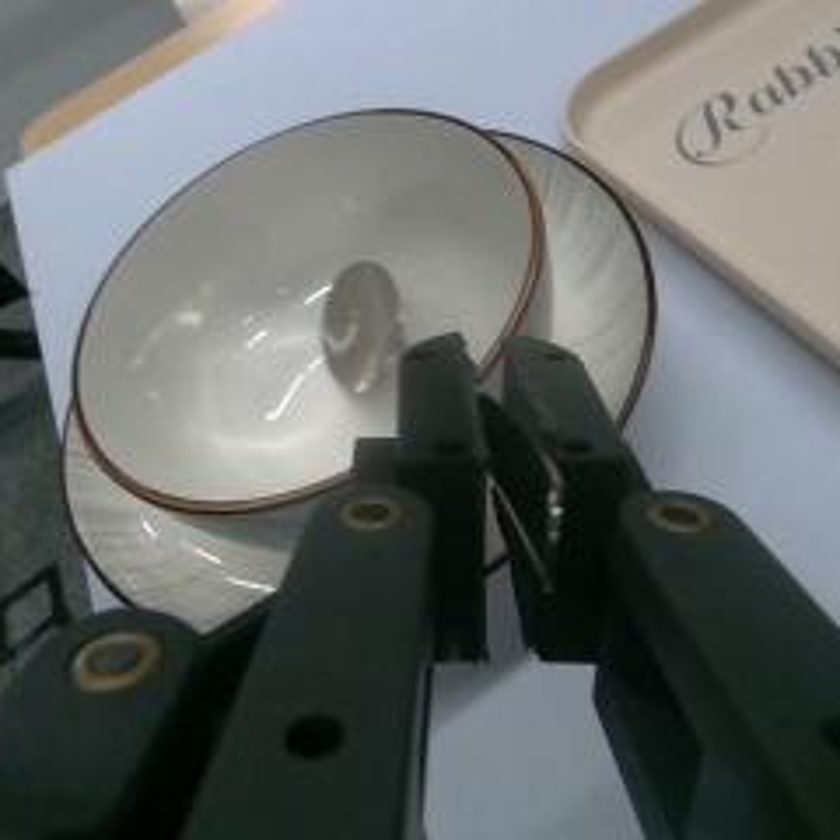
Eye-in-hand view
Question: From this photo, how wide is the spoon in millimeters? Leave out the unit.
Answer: 22

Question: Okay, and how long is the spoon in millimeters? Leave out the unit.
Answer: 35

